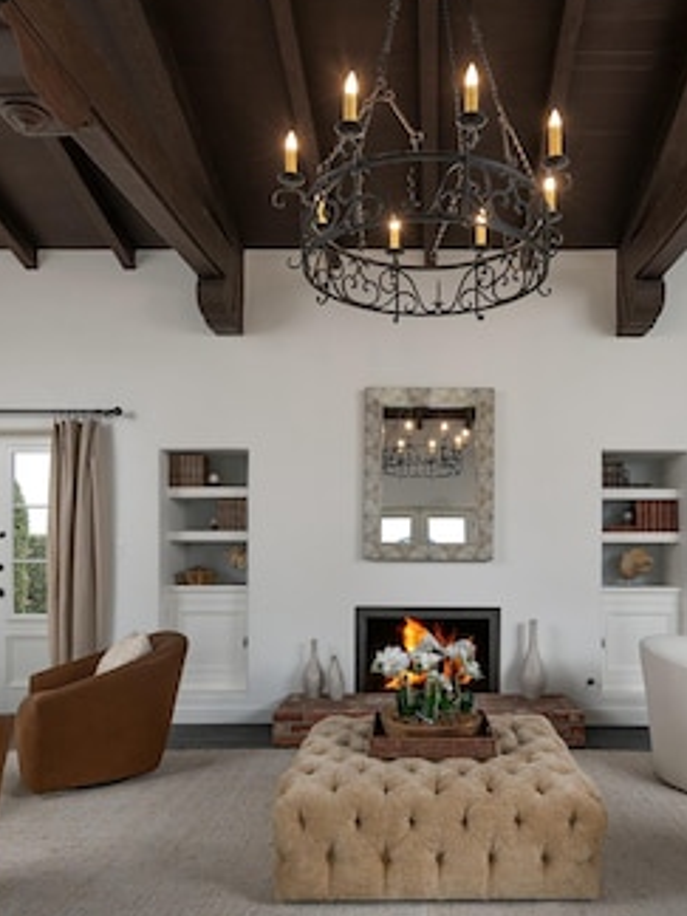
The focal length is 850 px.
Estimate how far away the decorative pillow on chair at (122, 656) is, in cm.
487.5
